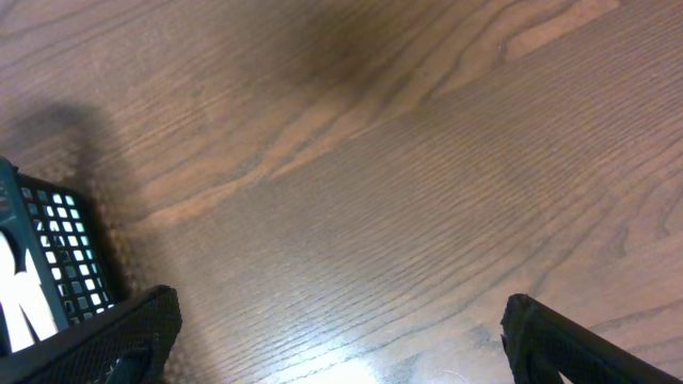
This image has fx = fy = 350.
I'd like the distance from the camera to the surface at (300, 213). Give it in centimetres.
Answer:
29.4
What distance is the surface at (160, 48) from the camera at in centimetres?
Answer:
31.3
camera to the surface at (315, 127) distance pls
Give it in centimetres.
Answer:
29.7
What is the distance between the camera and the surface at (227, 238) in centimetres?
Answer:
29.7
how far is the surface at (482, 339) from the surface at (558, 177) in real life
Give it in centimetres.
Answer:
14.5
